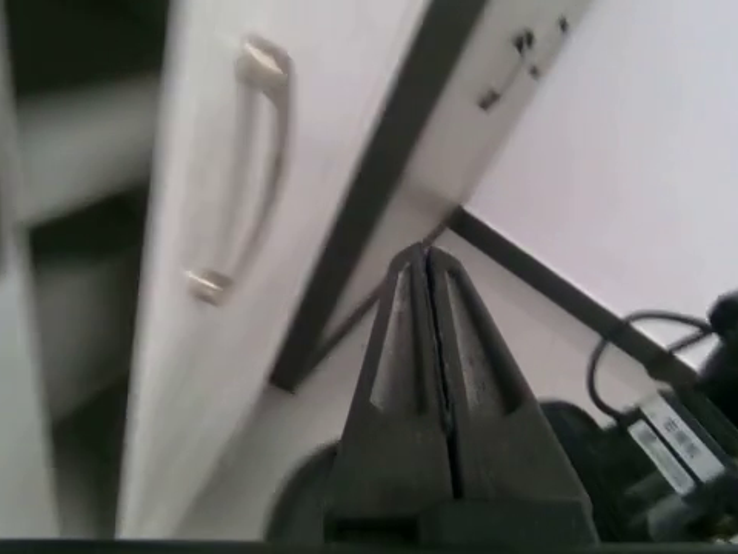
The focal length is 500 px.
Distance of the spot at pixel 568,180 from the lens, in inches?
Answer: around 39.9 inches
Distance of the spot at pixel 683,179 from the lens, in inches?
Answer: around 37.9 inches
Distance of the spot at pixel 677,56 from the lens, in inches?
Answer: around 34.1 inches
Distance of the spot at pixel 611,128 from the lens, in inches?
Answer: around 38.0 inches
